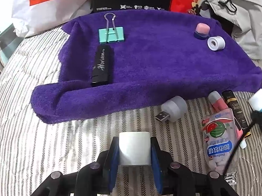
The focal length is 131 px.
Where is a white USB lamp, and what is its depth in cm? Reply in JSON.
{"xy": [171, 107], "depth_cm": 13.0}
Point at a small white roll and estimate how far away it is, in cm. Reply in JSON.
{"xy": [216, 43], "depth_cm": 20.0}
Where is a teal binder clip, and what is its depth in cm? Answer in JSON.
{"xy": [111, 33], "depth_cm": 19.5}
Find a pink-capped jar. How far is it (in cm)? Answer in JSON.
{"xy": [201, 31], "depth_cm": 21.6}
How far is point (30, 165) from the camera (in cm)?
10.7
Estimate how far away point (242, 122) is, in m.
0.136
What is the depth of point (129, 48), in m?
0.197
